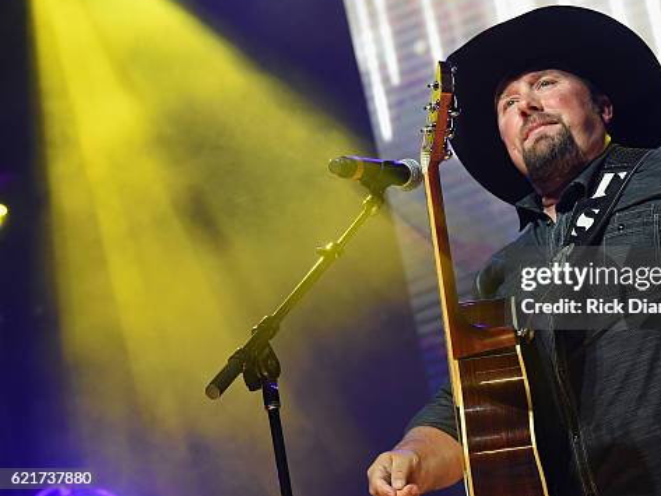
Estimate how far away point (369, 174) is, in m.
2.697
